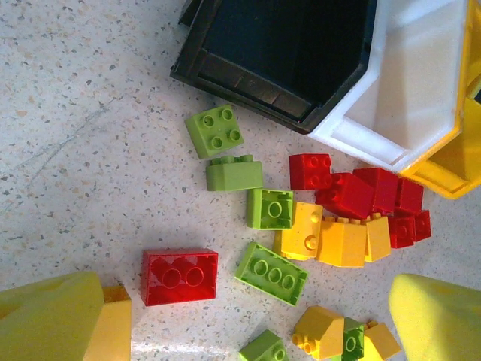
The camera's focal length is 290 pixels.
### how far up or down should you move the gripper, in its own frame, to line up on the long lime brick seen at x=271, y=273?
down 10.8 cm

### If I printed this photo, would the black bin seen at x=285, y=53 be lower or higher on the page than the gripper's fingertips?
higher

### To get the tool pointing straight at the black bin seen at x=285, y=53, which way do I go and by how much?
right 3.6 cm; up 5.5 cm

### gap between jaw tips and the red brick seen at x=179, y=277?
11.3 cm

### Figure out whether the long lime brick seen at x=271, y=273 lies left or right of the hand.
right

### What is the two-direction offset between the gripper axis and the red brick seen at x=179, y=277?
left 4.3 cm; down 7.2 cm

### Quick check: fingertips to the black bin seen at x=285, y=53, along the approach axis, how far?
21.9 cm

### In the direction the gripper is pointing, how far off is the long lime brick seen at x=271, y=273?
11.6 cm

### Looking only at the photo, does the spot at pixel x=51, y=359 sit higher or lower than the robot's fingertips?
lower

